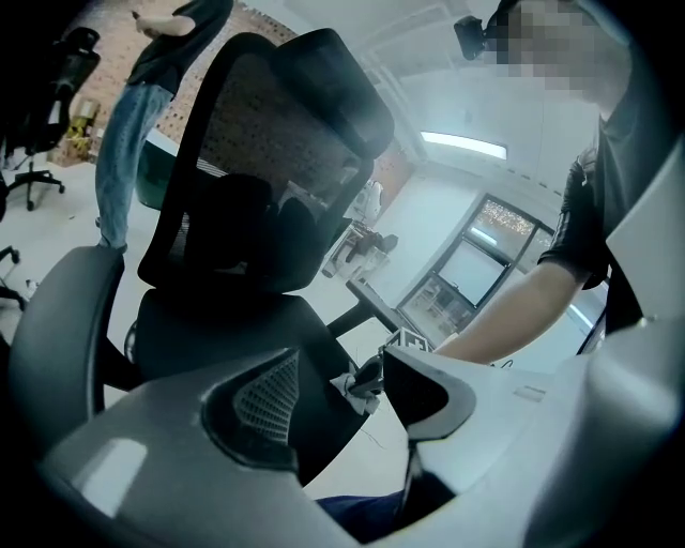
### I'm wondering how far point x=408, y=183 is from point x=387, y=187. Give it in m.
approximately 0.45 m

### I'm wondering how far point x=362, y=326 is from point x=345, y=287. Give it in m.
approximately 0.80 m

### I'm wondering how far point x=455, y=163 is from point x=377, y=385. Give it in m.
approximately 3.33 m

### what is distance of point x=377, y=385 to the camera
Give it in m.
approximately 0.28 m

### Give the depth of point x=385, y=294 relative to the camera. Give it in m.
approximately 2.73 m

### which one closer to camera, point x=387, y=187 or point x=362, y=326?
point x=362, y=326

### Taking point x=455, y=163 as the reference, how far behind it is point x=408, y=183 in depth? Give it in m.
approximately 0.68 m

